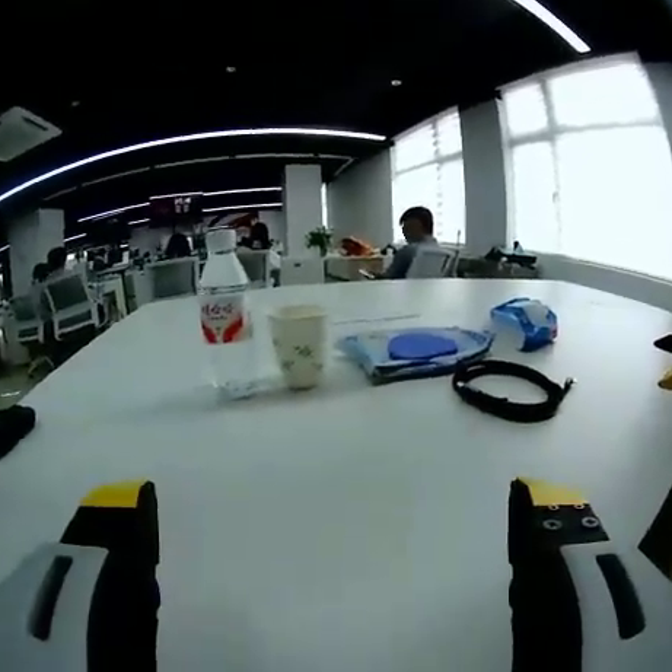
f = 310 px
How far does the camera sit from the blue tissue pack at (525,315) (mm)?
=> 454 mm.
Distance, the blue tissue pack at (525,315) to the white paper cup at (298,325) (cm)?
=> 38.2 cm.
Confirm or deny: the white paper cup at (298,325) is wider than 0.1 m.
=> No.
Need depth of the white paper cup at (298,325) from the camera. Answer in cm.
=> 31.1 cm.
